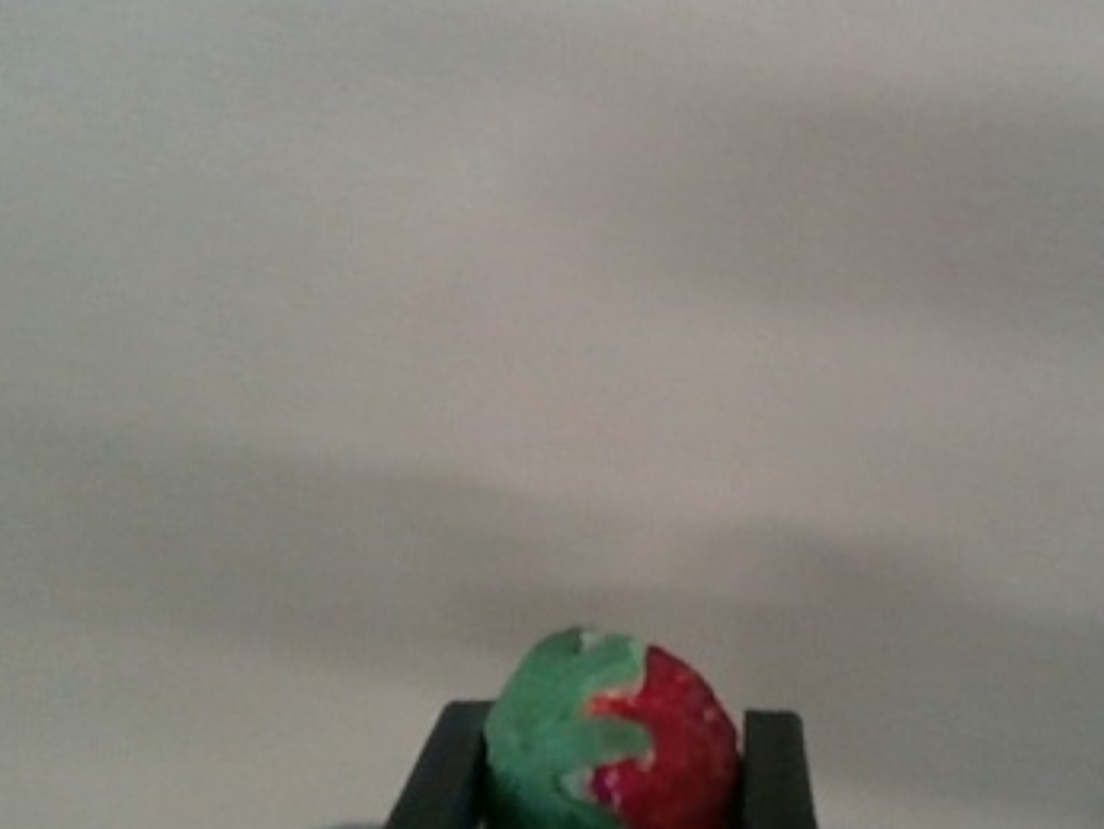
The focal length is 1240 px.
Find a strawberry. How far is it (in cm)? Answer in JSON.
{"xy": [612, 740], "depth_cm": 13.3}
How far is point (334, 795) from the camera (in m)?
0.22
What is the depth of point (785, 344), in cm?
19.2
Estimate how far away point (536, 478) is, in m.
0.20
